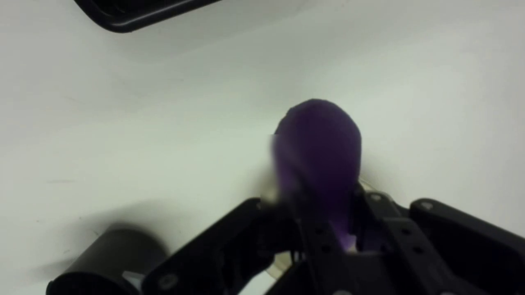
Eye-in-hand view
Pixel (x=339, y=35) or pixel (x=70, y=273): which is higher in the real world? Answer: pixel (x=70, y=273)
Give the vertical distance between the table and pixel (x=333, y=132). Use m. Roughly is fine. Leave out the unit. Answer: 0.18
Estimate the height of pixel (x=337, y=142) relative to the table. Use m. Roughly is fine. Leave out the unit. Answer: 0.18
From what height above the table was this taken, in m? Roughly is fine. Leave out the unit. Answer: 0.31
